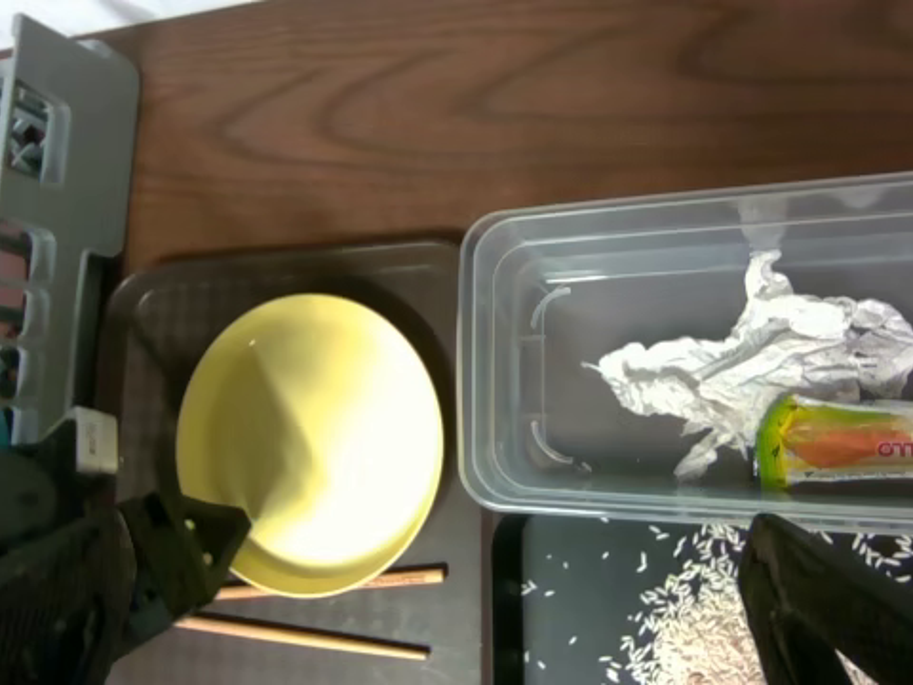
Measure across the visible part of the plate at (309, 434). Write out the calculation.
True size ≈ 18.4 cm
Edges: (236, 322), (389, 563)
Size in the image = √((389 − 236)² + (563 − 322)²) = 285 px
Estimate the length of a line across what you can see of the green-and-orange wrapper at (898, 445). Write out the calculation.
True size ≈ 3.5 cm
Edges: (898, 402), (898, 478)
Size in the image = 478 − 402 = 76 px
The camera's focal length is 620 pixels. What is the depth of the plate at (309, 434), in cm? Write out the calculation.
Distance = focal length × true size / size in the image = 620 × 18.4 / 285 = 40.0 cm
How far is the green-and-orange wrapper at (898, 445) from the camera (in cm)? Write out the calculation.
Distance = focal length × true size / size in the image = 620 × 3.5 / 76 = 28.6 cm
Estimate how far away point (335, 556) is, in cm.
38.5
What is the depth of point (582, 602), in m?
0.338
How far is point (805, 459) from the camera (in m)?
0.289
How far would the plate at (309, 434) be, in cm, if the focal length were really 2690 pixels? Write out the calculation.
Distance = focal length × true size / size in the image = 2690 × 18.4 / 285 = 173.7 cm
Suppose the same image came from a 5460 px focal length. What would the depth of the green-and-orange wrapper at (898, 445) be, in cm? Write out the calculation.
Distance = focal length × true size / size in the image = 5460 × 3.5 / 76 = 251.4 cm
